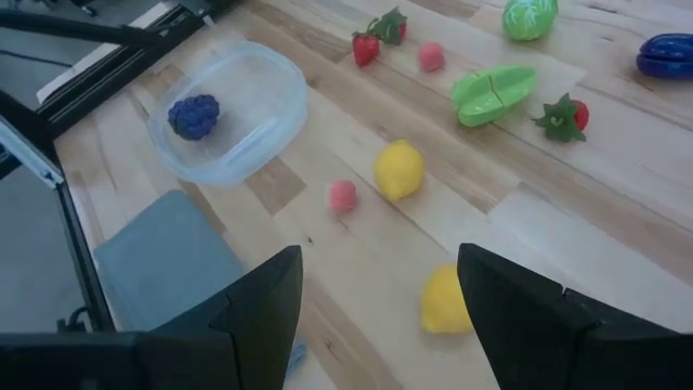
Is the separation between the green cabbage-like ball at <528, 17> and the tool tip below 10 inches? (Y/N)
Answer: N
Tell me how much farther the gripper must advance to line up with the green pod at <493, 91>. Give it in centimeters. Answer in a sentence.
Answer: Moving straight along its axis, the tool tip reaches the level of the green pod at <493, 91> after 22.2 centimeters.
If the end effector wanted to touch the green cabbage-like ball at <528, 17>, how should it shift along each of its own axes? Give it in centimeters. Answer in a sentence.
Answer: In the end effector's own frame, reaching the green cabbage-like ball at <528, 17> takes a move of 16.2 centimeters to the right, 9.8 centimeters up and 27.9 centimeters forward.
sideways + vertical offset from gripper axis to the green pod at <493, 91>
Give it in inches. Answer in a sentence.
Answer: In gripper coordinates, pointing the fingers straight at the green pod at <493, 91> calls for a shift of 4.5 inches to the right and 1.3 inches up.
